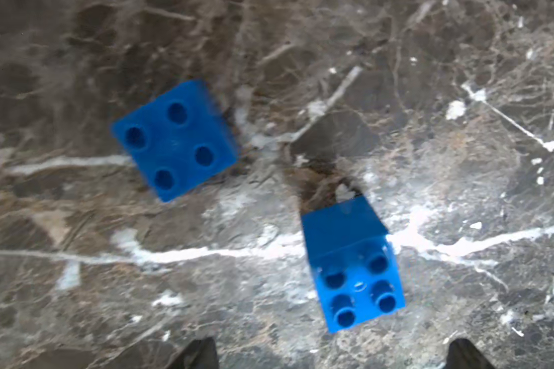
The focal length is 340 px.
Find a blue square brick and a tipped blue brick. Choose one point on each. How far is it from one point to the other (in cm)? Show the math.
Blue square brick: at (175, 140), depth ≈ 12.1 cm
Tipped blue brick: at (352, 267), depth ≈ 12.3 cm
Offset in the image plane ≈ 7.6 cm
Depth offset = 12.3 - 12.1 = 0.2 cm
Total distance = √(offset in the image plane² + depth offset²) = √(7.6² + 0.2²) = 7.6 cm
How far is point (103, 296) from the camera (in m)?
0.152
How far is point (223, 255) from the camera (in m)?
0.155
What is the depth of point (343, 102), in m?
0.147
